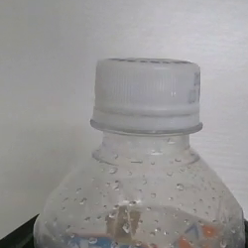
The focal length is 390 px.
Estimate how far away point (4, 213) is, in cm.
25.3
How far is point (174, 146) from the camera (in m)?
0.109
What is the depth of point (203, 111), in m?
0.260
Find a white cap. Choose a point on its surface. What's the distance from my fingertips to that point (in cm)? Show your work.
Where the fingertips would meet: at (142, 221), depth ≈ 14.9 cm
White cap: at (147, 96), depth ≈ 10.2 cm
Ahead = object depth - fingertip depth = 10.2 - 14.9 = -4.7 cm
Right of the fingertips ≈ 0.3 cm
Down from the fingertips ≈ -3.8 cm
Distance = sqrt(ahead^2 + right^2 + down^2) = sqrt((-4.7)^2 + 0.3^2 + (-3.8)^2) = 6.1 cm
